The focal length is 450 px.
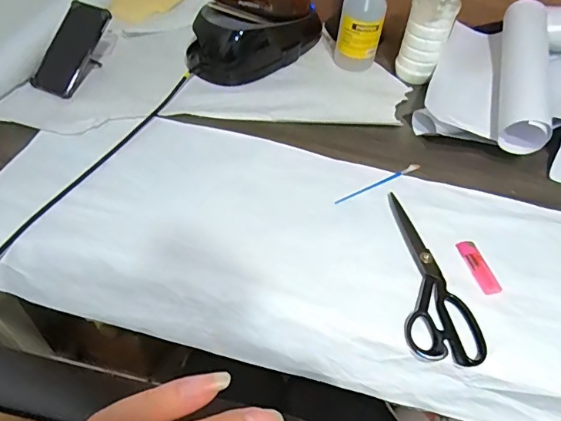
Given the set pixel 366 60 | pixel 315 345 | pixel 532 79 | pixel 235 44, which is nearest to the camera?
pixel 315 345

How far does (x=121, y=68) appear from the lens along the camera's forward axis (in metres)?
0.857

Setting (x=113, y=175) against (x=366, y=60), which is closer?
(x=113, y=175)

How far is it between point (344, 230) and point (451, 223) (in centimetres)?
14.5

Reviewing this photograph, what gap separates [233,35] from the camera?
78.6 cm

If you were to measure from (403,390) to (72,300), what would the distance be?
402 mm

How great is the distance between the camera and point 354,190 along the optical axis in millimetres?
654

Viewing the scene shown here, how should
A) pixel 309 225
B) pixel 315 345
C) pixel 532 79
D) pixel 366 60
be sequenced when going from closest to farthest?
pixel 315 345
pixel 309 225
pixel 532 79
pixel 366 60

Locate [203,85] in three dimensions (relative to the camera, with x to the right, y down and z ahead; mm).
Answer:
(-135, -220, 796)

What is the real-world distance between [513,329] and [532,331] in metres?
0.021

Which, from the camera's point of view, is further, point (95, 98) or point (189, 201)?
point (95, 98)

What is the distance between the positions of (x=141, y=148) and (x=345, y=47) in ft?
1.372

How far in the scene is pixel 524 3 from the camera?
0.803 m

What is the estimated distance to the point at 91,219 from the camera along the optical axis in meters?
0.600

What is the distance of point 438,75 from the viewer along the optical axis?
31.01 inches

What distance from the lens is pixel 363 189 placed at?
0.654 meters

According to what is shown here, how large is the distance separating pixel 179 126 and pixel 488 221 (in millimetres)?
483

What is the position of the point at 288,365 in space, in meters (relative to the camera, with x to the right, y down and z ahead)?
(0.010, 0.180, 0.528)

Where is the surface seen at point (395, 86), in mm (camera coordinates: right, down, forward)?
(212, -228, 838)

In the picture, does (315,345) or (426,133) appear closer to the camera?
(315,345)

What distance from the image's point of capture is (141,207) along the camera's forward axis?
0.620 m

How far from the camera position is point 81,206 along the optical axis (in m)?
0.611

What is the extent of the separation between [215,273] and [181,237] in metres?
0.070
